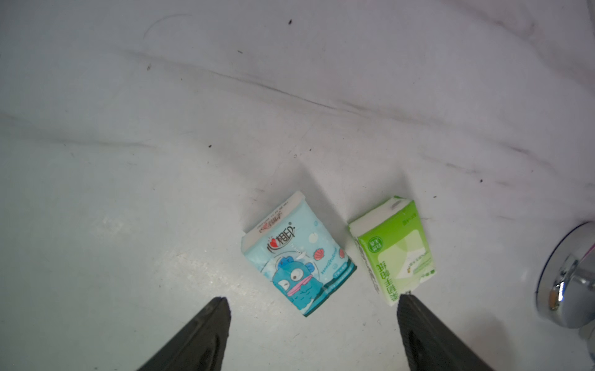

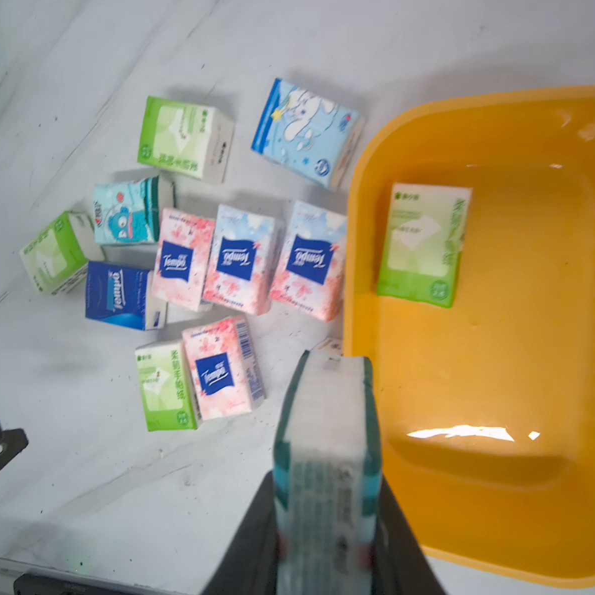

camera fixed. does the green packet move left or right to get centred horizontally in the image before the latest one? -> Left
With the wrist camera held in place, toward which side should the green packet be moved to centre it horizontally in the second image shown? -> Left
